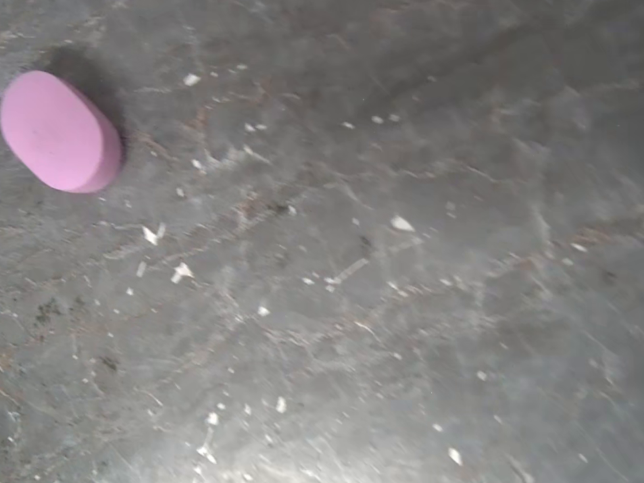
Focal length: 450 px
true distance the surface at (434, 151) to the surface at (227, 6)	11.9 cm
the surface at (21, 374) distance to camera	23.7 cm
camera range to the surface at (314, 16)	21.9 cm
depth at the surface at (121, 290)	23.1 cm
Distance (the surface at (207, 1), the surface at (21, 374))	21.3 cm
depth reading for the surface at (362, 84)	21.8 cm
